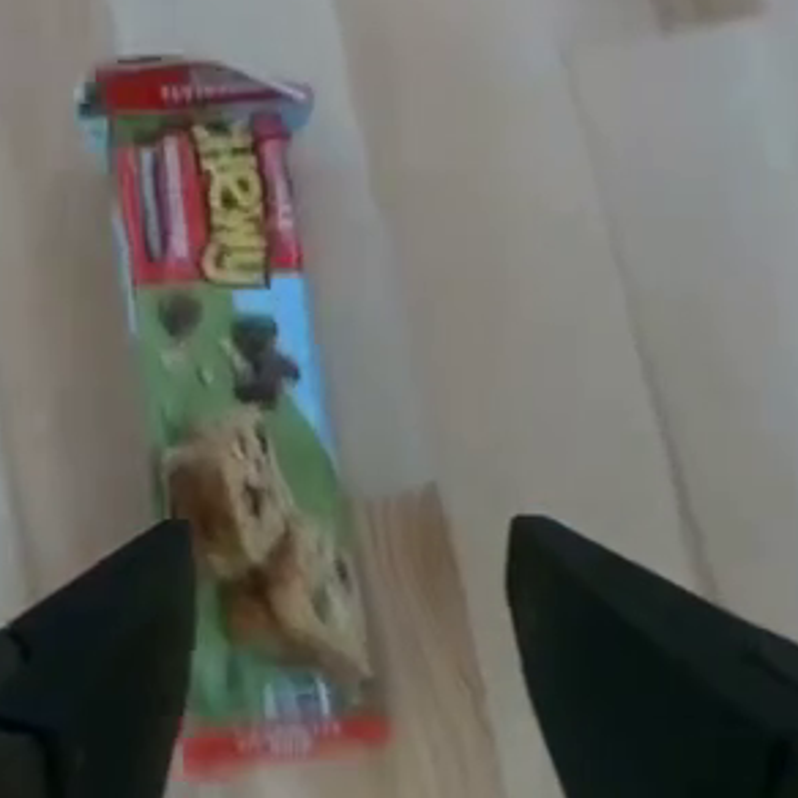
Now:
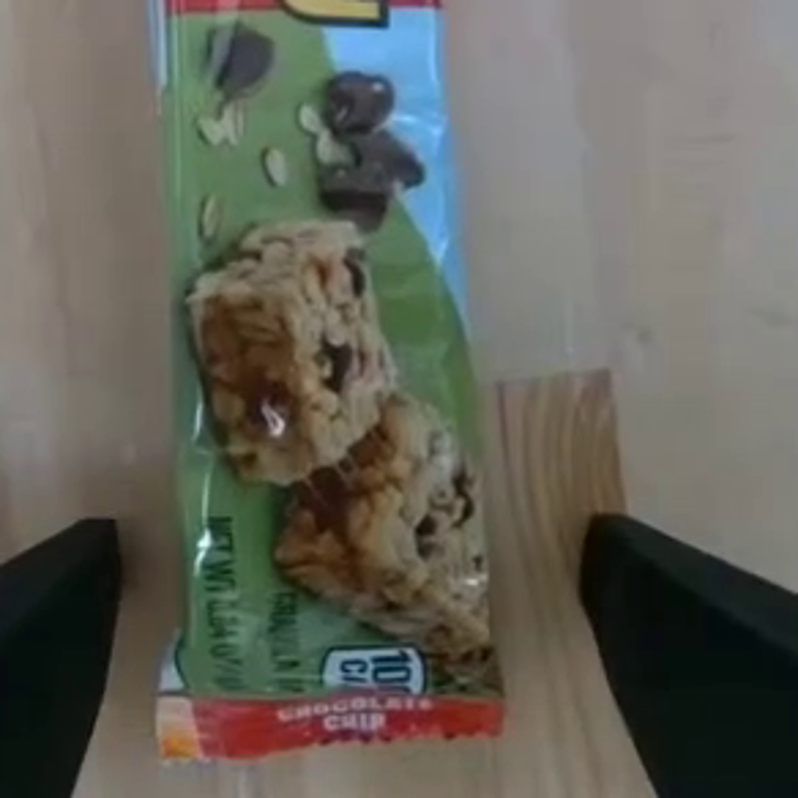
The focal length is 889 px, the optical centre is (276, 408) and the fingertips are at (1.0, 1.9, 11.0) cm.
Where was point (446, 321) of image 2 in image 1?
[322, 463]
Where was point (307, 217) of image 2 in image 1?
[228, 406]
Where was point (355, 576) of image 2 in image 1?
[278, 638]
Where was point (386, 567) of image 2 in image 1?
[298, 630]
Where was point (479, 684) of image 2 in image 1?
[369, 705]
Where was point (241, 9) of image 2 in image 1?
[178, 281]
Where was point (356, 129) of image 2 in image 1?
[255, 350]
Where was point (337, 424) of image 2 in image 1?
[258, 537]
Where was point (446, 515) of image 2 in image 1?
[334, 591]
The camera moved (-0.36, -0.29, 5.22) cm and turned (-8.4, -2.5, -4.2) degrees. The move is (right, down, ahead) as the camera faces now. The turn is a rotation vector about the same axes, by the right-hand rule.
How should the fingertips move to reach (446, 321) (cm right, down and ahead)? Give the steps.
Match in image 1: (322, 463)
Lens distortion: small
Corrected for the turn = (322, 463) rotated by (8.4, 2.5, 4.2) degrees = (362, 337)
Parallax in x = 362 − 446 = -84 px
Pixels from centre = 362 − 276 = 86 px
Depth = (focal length × move right − pixels from centre × move ahead) ÷ parallax = (889 × (-0.36) − 86 × 5.22) ÷ (-84) = (-320.04 − 448.92) ÷ (-84) = -768.96 ÷ (-84) = 9.2 cm
Right of the camera = (x − centre x) × depth ÷ focal length = (446 − 276) × 9.2 ÷ 889 = 1.8 cm
Down from the camera = (y − centre y) × depth ÷ focal length = (321 − 408) × 9.2 ÷ 889 = -0.9 cm
From the fingertips = (right, down, depth) − fingertips = (1.8, -0.9, 9.2) − (1.0, 1.9, 11.0) = (0.8, -2.8, -1.8) cm
Would closing now pinch that exact spot? no
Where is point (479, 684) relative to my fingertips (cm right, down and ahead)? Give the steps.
Match in image 1: (369, 705)
Lens distortion: small
Corrected for the turn = (369, 705) rotated by (8.4, 2.5, 4.2) degrees = (388, 574)
Parallax in y = 574 − 684 = -110 px
Pixels from centre = 574 − 408 = 166 px
Depth = (focal length × move down − pixels from centre × move ahead) ÷ parallax = (889 × (-0.29) − 166 × 5.22) ÷ (-110) = (-257.81 − 866.52) ÷ (-110) = -1124.33 ÷ (-110) = 10.2 cm
Right of the camera = (x − centre x) × depth ÷ focal length = (479 − 276) × 10.2 ÷ 889 = 2.3 cm
Down from the camera = (y − centre y) × depth ÷ focal length = (684 − 408) × 10.2 ÷ 889 = 3.2 cm
From the fingertips = (right, down, depth) − fingertips = (2.3, 3.2, 10.2) − (1.0, 1.9, 11.0) = (1.3, 1.3, -0.8) cm
Would closing now pinch that exact spot? yes
